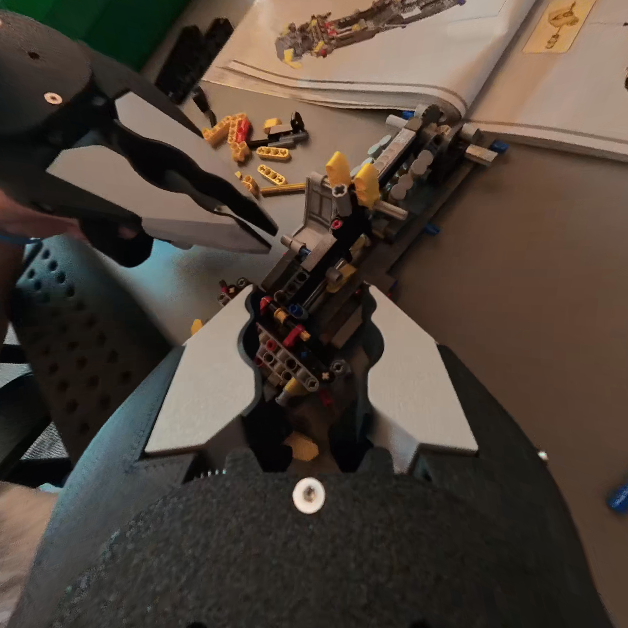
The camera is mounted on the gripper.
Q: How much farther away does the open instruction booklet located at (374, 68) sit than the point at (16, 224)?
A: about 3.4 cm
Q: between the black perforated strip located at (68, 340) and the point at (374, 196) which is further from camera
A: the black perforated strip located at (68, 340)
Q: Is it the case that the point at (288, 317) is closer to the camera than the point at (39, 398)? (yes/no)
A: yes
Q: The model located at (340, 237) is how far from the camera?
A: about 14.2 cm
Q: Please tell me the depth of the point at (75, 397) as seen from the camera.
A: about 19.3 cm
